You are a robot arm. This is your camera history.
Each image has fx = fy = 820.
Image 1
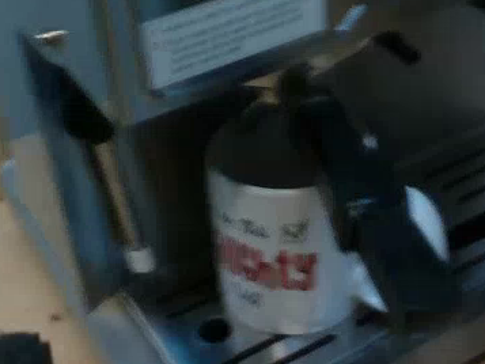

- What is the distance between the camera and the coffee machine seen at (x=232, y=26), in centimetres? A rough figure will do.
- 28 centimeters.
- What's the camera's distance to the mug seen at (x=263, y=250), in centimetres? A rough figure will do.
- 39 centimeters.
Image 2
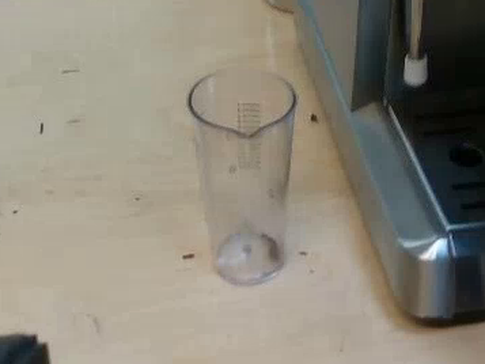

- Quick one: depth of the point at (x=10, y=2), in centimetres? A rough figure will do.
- 69 centimeters.
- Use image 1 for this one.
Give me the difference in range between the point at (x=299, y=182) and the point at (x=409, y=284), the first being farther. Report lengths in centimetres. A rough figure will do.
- 12 centimeters.
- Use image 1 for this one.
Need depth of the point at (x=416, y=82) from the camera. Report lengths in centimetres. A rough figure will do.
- 50 centimeters.
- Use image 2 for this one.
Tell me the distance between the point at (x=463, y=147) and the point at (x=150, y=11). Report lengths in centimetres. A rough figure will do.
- 32 centimeters.
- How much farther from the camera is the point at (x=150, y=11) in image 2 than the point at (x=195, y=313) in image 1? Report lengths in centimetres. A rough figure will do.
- 24 centimeters.
